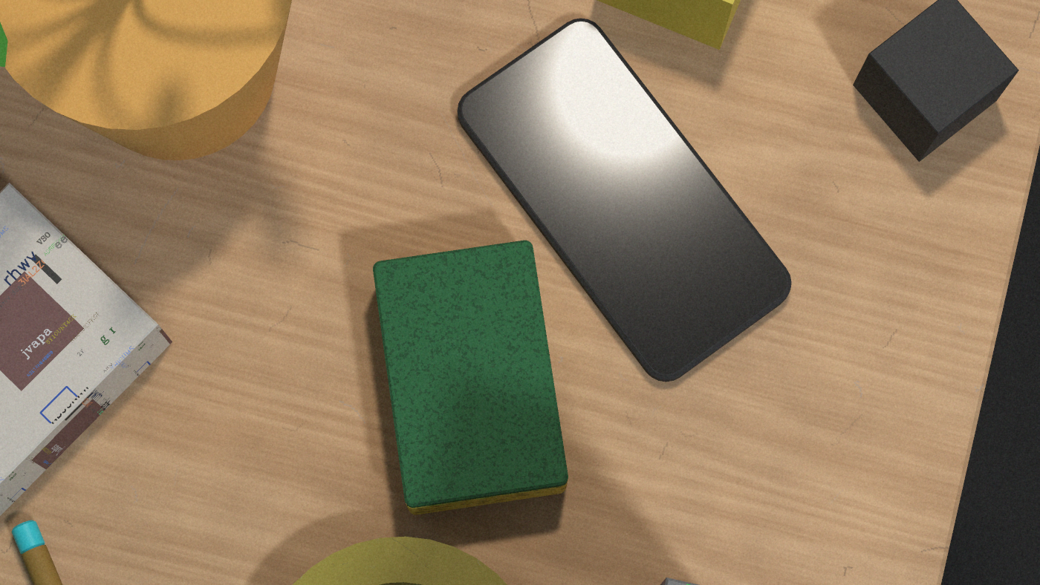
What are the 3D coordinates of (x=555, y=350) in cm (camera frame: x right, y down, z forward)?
(1.4, 2.3, 89.1)

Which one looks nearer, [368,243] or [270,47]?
[270,47]

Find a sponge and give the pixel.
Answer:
(470, 377)

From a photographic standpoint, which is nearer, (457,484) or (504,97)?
(457,484)

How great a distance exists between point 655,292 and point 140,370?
0.688 feet

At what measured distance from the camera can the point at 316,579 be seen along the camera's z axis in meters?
0.848

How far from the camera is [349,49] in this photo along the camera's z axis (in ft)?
3.011

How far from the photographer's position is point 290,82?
915 millimetres

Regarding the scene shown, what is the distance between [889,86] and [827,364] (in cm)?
11.4

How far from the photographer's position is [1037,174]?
173.7 centimetres

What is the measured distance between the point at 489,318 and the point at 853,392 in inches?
6.00

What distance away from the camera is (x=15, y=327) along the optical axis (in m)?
0.854

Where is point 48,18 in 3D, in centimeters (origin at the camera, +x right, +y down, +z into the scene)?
(-17.3, -10.1, 81.0)

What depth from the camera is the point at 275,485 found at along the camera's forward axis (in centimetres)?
88.0

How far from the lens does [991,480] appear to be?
1687 mm

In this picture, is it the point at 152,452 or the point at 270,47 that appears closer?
the point at 270,47

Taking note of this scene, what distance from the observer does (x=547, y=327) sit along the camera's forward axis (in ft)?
2.931
